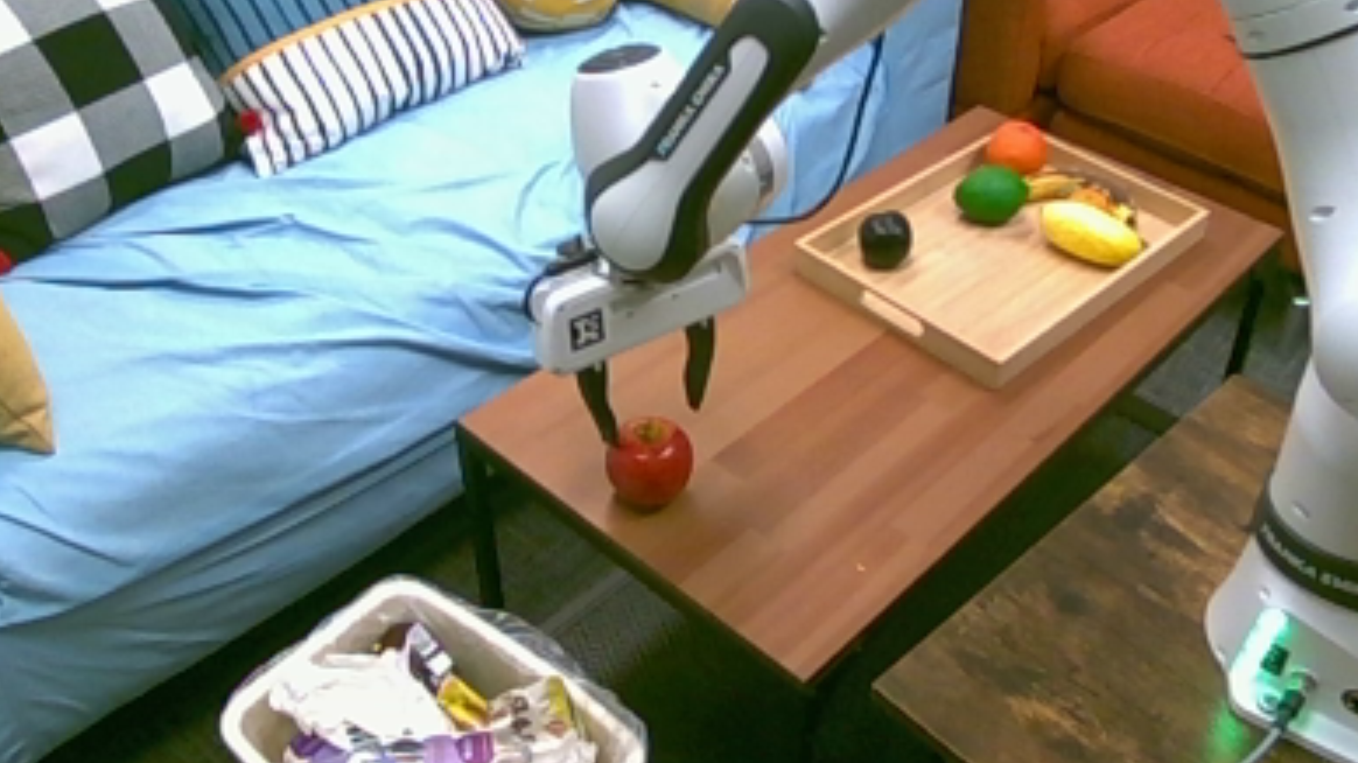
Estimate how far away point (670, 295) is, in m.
1.187
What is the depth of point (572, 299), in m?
1.129
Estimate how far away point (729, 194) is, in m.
1.013
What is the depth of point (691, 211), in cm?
97.0
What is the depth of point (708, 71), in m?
0.927
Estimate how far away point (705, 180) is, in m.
0.957
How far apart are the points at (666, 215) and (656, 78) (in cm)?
14.2
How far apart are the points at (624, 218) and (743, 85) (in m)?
0.136
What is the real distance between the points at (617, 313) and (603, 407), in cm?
9.2
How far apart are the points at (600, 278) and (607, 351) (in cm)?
6.7
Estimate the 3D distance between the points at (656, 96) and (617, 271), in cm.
15.4
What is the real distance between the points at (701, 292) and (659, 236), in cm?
23.0
